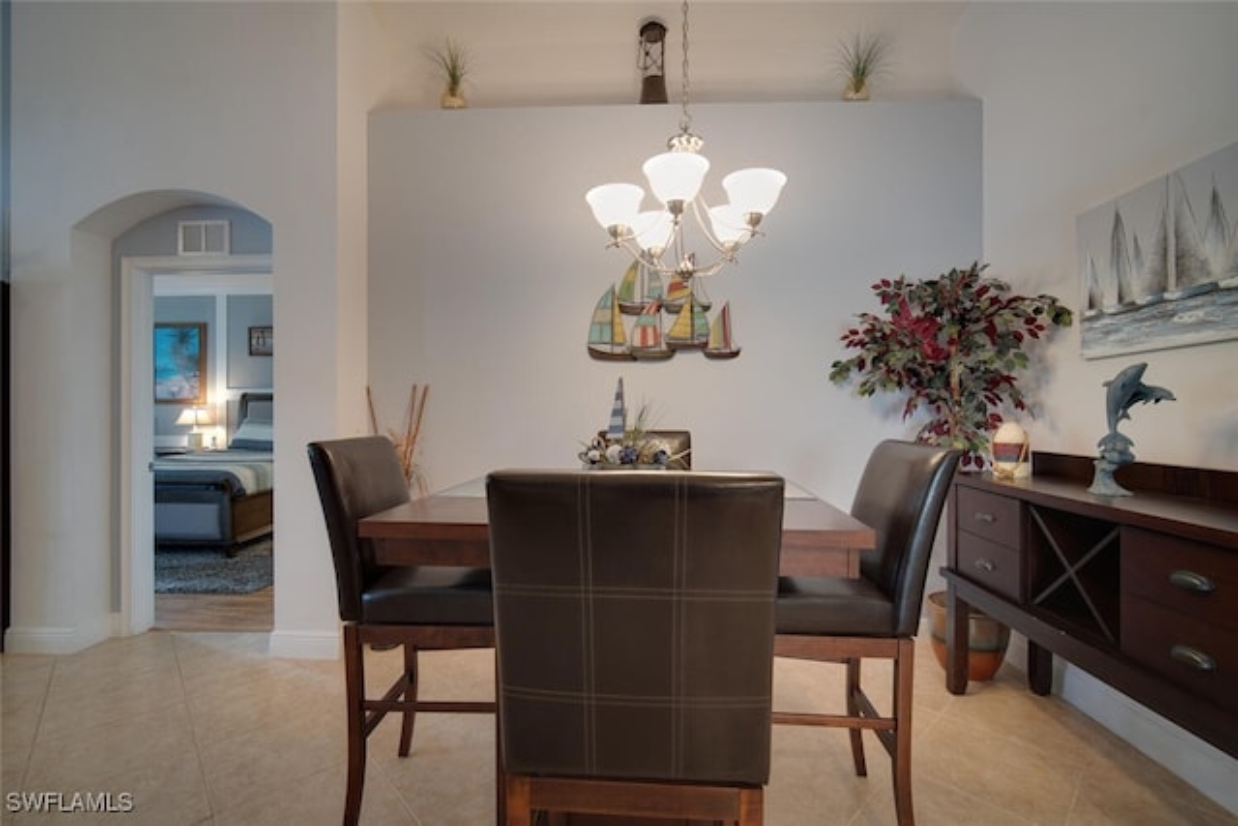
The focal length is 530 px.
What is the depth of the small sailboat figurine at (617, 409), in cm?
180.6
